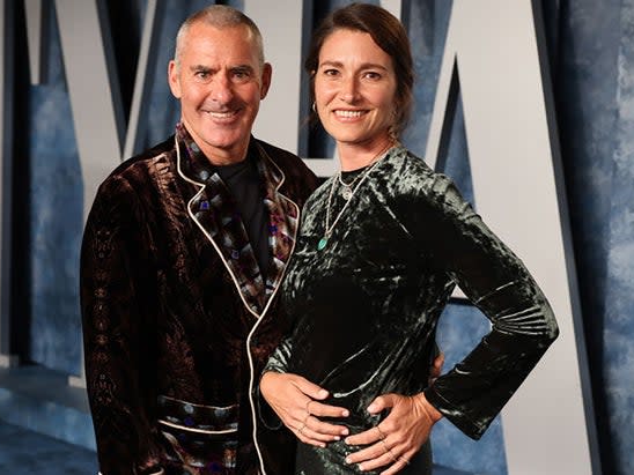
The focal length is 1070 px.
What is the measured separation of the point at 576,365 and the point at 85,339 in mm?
2211

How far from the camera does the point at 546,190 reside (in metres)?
3.65

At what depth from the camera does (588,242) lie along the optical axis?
3745 millimetres

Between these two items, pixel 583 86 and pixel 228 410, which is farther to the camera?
pixel 583 86

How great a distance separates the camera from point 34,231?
230 inches

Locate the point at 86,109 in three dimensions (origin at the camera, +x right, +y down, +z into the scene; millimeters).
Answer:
(-1126, -627, 5244)

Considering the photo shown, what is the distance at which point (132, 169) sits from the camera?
6.17 ft

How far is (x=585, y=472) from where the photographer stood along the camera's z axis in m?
3.67

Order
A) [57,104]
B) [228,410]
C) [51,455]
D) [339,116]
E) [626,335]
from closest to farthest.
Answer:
[339,116] < [228,410] < [626,335] < [51,455] < [57,104]

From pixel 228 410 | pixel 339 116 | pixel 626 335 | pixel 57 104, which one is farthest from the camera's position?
pixel 57 104

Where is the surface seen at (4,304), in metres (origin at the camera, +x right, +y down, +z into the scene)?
(-1.68, 0.36, 5.78)

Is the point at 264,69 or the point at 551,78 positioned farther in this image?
the point at 551,78

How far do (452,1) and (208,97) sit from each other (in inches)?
91.0

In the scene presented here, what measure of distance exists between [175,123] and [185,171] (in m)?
3.23

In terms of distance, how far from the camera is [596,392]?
3.75m

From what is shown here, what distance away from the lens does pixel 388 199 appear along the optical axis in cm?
148

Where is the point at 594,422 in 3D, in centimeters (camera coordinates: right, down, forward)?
(95, 63, 365)

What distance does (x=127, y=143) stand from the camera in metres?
5.05

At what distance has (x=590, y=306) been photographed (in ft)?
12.3

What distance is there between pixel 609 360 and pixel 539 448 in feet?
1.31

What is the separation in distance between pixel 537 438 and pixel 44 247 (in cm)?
307

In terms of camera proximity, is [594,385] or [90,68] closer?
[594,385]

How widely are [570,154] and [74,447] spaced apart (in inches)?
101
